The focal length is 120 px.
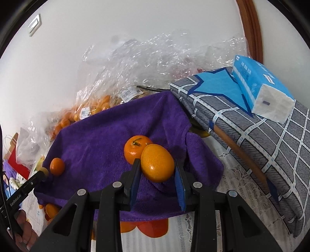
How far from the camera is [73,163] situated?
201 millimetres

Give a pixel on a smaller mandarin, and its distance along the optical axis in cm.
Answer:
(57, 166), 17.5 cm

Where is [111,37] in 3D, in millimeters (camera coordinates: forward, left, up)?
(266, 144, 297)

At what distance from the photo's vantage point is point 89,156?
0.203 meters

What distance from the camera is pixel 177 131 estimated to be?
0.520ft

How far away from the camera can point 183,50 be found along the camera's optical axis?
0.282 metres

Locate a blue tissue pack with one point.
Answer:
[259,87]

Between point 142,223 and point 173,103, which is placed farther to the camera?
point 173,103

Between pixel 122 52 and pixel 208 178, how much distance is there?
1.241 ft

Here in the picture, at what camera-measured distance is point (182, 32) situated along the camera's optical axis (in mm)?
275

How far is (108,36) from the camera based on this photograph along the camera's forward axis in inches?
10.39

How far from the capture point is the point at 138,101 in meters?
0.237

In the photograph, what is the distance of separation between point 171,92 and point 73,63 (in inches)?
14.71

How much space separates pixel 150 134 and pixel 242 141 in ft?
0.447

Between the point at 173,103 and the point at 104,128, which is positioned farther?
the point at 104,128

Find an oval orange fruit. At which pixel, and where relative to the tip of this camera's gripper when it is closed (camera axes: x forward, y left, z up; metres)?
(157, 162), offset (-0.029, 0.001, 0.010)

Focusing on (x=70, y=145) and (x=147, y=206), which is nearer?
(x=147, y=206)

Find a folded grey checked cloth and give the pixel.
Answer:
(261, 140)

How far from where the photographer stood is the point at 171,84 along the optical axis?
0.706 ft

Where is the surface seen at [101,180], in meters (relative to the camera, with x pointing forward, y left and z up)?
(0.158, 0.086, -0.075)

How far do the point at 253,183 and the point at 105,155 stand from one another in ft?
0.749
